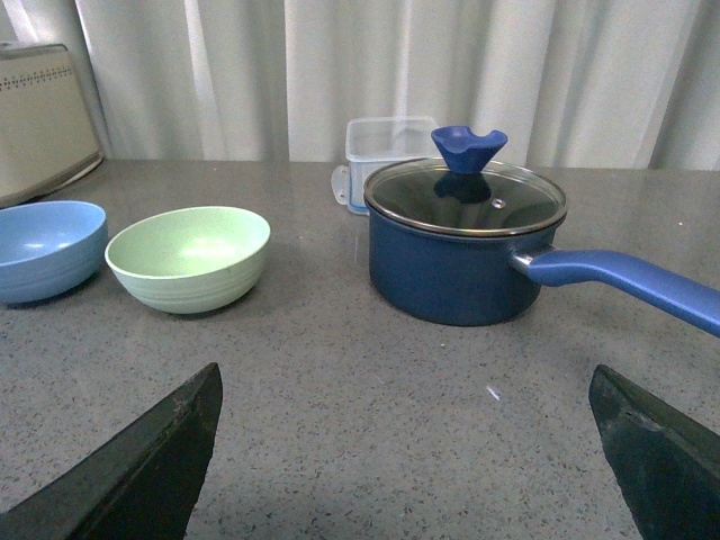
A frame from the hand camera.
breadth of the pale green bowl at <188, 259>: 12.4 cm
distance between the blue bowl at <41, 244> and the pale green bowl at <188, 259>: 15.9 cm
